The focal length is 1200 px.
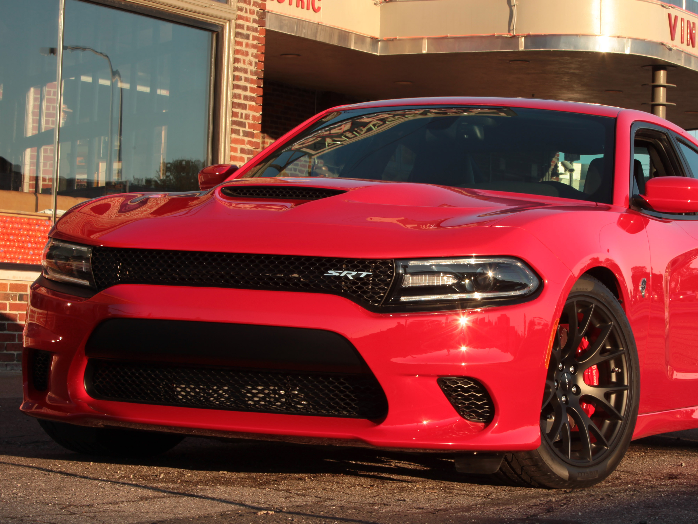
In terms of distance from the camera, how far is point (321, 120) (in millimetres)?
5990

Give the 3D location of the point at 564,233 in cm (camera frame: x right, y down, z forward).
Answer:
(77, -10, 429)

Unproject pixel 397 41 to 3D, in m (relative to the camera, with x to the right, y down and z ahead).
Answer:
(0.69, -3.18, 17.34)

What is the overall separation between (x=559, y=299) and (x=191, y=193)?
1.55 m

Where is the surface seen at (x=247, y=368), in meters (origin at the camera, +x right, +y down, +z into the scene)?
(-0.34, 0.35, 3.99)

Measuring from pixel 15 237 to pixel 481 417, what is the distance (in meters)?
7.57

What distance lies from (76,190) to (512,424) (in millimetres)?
8004

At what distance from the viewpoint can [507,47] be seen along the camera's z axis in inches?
654

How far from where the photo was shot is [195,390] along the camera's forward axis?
4.11 metres

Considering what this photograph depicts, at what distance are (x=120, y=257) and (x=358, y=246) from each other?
2.91ft

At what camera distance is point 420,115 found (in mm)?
5550

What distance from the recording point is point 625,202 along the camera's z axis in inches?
199

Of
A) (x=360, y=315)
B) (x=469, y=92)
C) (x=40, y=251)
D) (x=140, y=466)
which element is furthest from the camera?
(x=469, y=92)

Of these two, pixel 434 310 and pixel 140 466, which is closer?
pixel 434 310

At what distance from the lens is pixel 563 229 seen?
4.30 meters

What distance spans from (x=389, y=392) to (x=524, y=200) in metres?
1.13

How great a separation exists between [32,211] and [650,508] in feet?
26.1

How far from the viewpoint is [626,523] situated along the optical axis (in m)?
3.76

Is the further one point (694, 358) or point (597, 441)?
point (694, 358)

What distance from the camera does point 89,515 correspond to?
3637 millimetres

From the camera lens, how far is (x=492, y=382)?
3936mm

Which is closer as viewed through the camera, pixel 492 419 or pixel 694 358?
pixel 492 419

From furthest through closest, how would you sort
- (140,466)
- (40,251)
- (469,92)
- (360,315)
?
(469,92), (40,251), (140,466), (360,315)
